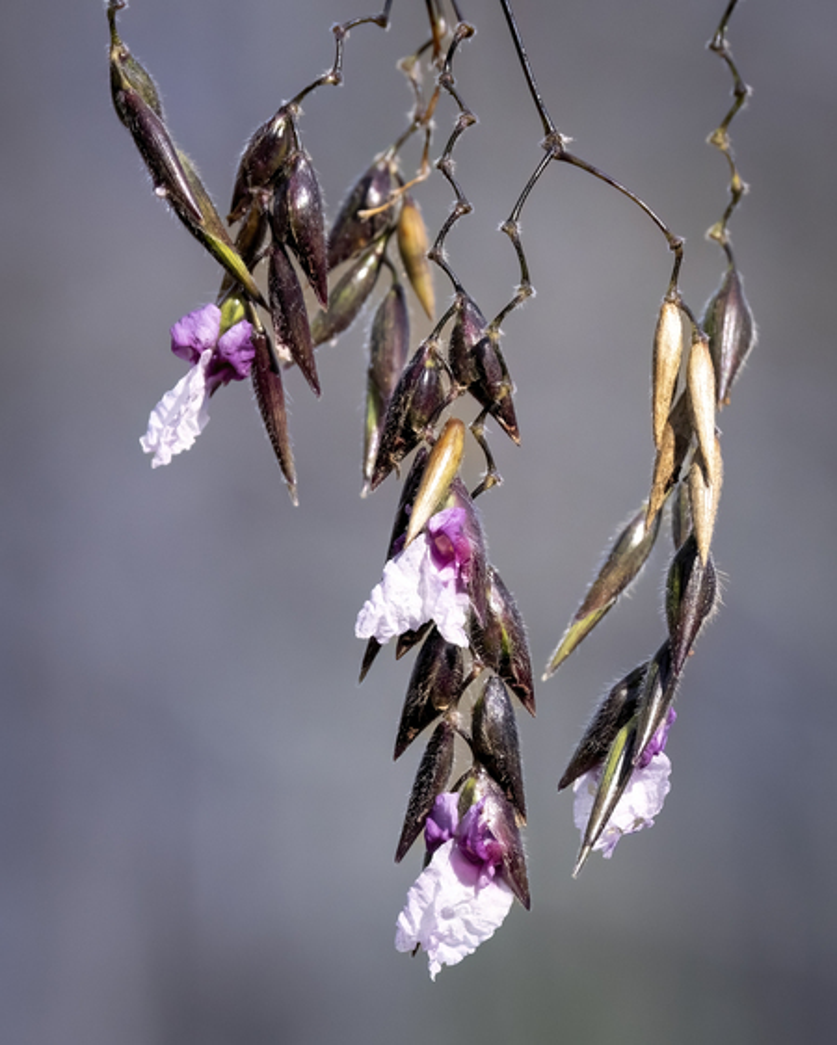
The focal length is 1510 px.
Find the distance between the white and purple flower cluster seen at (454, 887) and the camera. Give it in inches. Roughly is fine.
About 5 inches.
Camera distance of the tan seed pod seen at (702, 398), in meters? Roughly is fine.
Roughly 0.14 meters from the viewpoint.
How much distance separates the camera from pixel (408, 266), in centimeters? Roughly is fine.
19 centimeters from the camera.
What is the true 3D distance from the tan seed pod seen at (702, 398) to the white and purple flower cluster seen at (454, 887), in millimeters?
Just about 50 millimeters.
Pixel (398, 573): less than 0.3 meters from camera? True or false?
True
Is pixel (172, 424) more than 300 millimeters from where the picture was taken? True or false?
False
